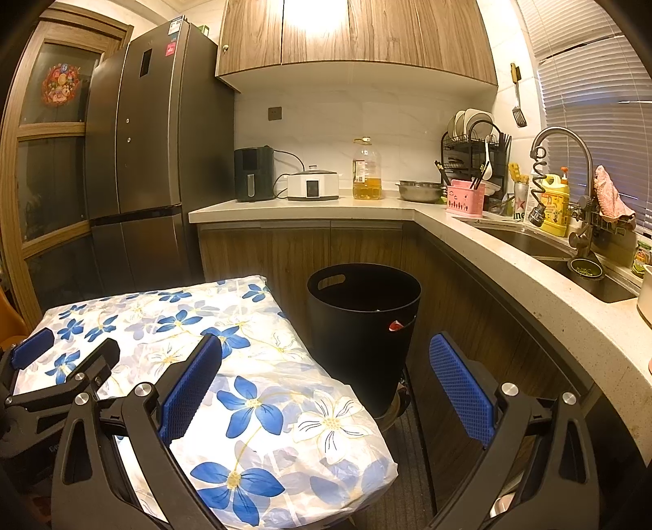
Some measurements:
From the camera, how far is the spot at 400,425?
approximately 0.811 m
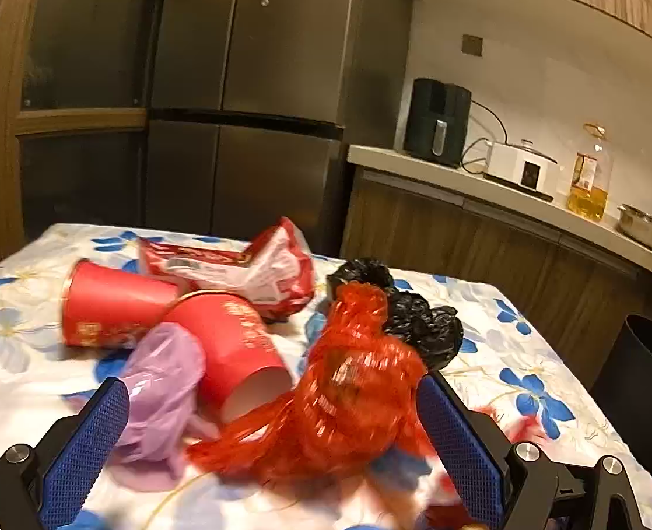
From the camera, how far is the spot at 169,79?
approximately 0.983 m
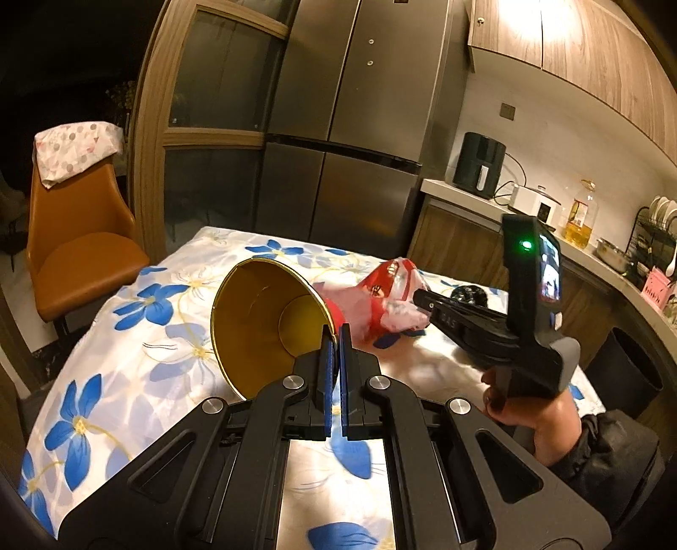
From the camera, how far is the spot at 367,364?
approximately 0.095 m
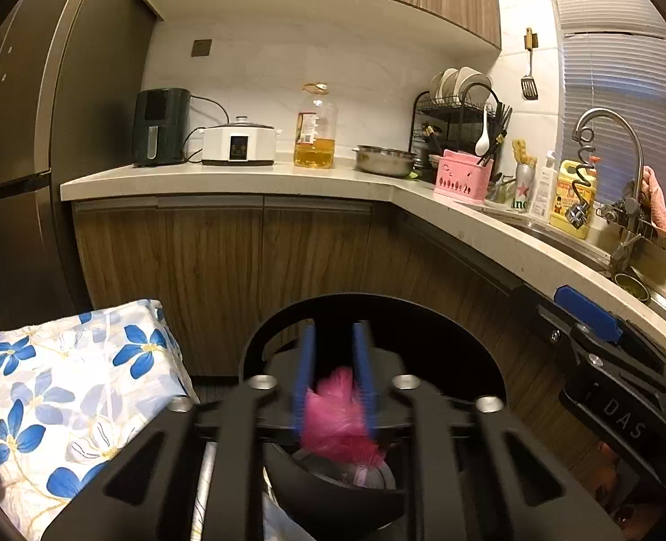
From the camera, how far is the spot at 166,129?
approximately 0.752 m
